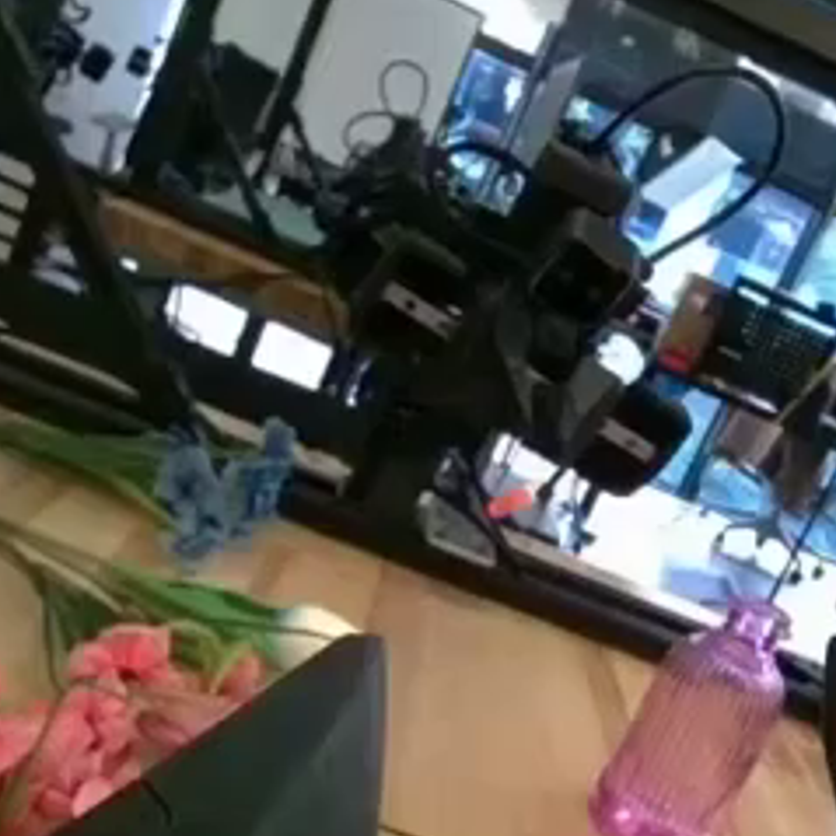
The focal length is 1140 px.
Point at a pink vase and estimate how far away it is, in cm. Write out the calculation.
Position in the image: (676, 774)
Opposite edges: (644, 698), (757, 761)
Span in pixels = sqrt((757 - 644)^2 + (761 - 698)^2) = 129 px
Real span: about 5.9 cm
Depth = focal length * real span / span in pixels = 1140 * 5.9 / 129 = 52.1 cm
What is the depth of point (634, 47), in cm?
432.8
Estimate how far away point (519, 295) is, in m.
0.585
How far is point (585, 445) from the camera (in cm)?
57.7
